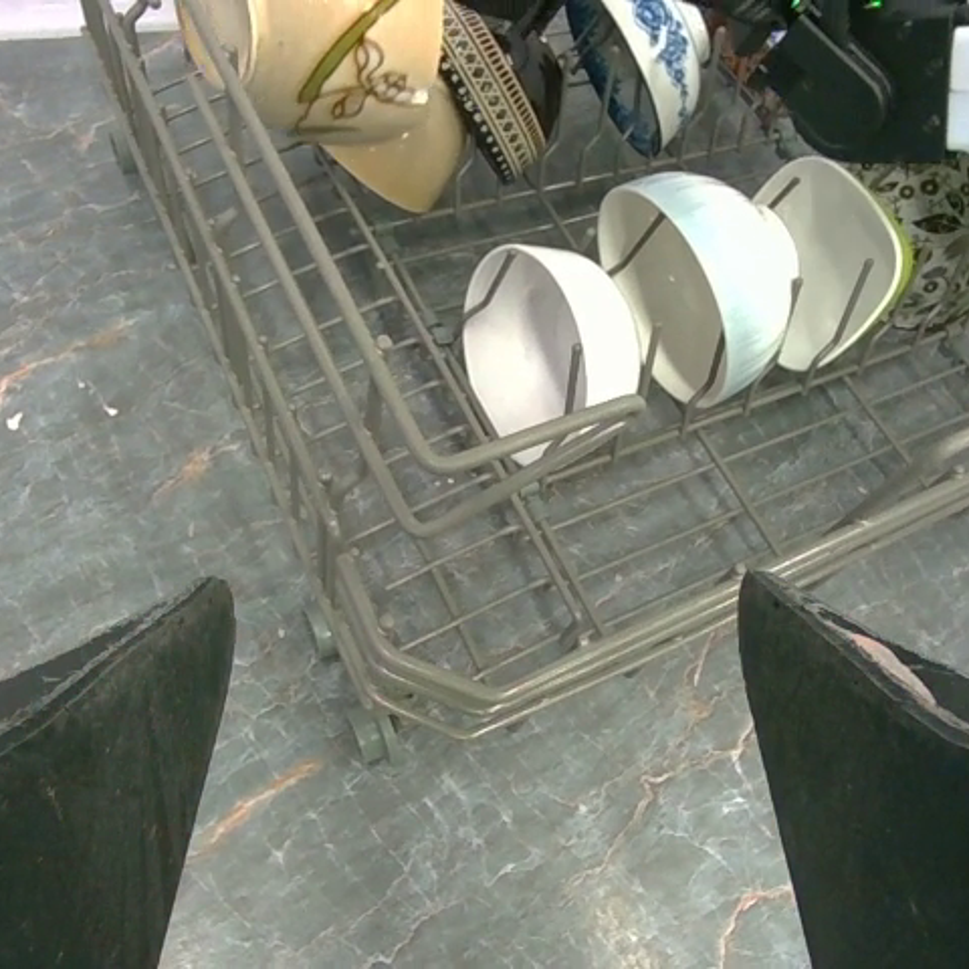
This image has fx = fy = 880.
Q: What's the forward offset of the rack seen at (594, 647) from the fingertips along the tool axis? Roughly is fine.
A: 5 centimetres.
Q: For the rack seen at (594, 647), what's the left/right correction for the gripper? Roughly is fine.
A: From here, 3 centimetres to the right.
